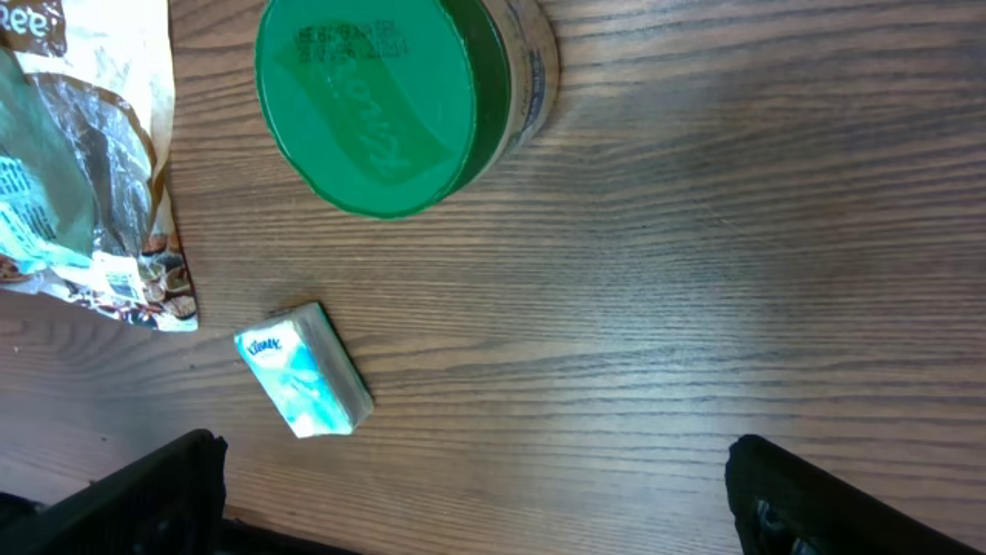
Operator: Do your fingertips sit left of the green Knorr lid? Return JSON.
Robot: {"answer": false}
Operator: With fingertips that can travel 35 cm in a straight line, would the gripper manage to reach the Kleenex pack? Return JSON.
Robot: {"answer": true}
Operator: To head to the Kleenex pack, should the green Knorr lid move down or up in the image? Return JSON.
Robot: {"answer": "down"}
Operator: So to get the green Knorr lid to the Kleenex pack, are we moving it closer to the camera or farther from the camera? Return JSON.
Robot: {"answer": "farther"}
